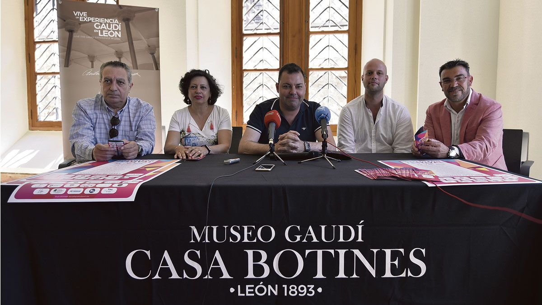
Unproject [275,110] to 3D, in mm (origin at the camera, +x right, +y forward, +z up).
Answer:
(21, 1646, 207)

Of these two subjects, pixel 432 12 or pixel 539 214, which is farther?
pixel 432 12

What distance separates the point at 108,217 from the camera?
106 cm

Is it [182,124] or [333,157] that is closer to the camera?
[333,157]

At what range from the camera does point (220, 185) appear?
1089 millimetres

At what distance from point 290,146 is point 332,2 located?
290 cm

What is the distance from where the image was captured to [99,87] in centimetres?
329

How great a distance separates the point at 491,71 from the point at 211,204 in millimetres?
3511

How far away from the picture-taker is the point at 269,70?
4.11 metres

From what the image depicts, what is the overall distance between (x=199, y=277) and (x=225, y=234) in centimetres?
16

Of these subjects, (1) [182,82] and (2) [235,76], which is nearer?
(1) [182,82]

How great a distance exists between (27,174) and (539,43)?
5.40 meters

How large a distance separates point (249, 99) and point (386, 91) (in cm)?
166

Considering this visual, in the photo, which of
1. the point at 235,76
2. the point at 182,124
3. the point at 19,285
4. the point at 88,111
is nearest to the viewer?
the point at 19,285

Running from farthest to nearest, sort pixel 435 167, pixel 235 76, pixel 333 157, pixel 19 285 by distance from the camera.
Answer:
pixel 235 76 → pixel 333 157 → pixel 435 167 → pixel 19 285

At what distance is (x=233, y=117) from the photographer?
4242 mm

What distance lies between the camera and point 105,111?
2023mm

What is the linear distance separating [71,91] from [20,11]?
1.97m

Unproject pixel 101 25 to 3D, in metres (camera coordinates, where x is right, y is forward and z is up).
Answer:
(-1.65, 3.22, 1.23)

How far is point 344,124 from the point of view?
8.05 feet

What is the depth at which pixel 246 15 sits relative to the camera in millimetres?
4090

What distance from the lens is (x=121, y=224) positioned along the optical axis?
1.07m

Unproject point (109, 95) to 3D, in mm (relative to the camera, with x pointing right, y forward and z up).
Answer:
(-962, 1970, 340)
